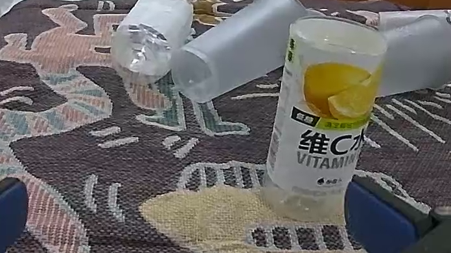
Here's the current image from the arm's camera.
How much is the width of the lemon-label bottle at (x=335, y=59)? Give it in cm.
Around 5.6 centimetres, I'd say.
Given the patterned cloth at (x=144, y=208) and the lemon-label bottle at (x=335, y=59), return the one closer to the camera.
I'd say the lemon-label bottle.
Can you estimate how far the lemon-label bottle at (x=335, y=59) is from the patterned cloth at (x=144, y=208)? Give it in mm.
That's roughly 155 millimetres.
